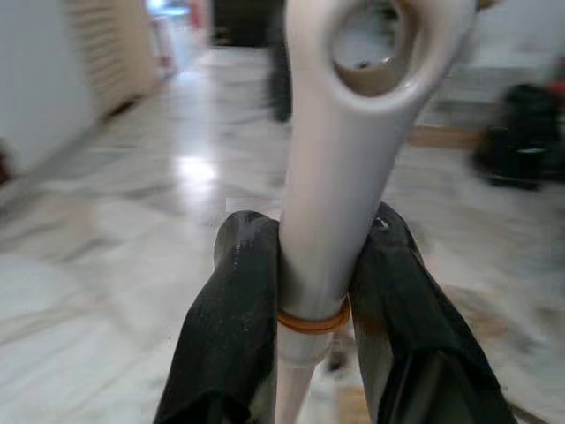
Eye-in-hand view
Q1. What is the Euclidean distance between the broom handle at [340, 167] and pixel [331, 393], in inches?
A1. About 36.2 inches.

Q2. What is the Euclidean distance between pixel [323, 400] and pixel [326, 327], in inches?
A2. About 34.2 inches.

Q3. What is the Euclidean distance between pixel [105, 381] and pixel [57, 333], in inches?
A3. About 8.2 inches.

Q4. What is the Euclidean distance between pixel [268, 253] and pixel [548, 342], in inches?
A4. About 46.7 inches.

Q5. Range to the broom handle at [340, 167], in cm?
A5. 6.5 centimetres or so.

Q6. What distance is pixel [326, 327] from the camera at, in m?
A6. 0.096 metres or so.

